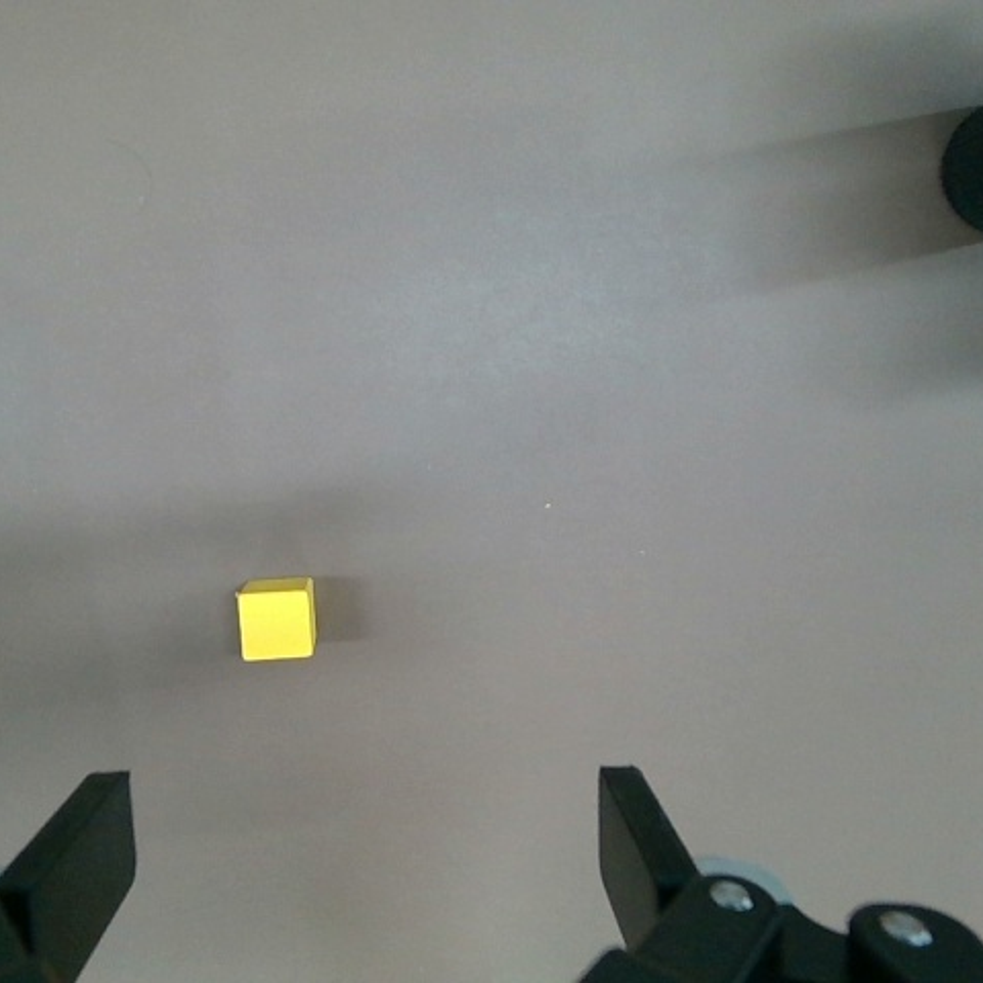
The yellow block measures 5.3 cm across.
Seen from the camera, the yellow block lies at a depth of 56.5 cm.
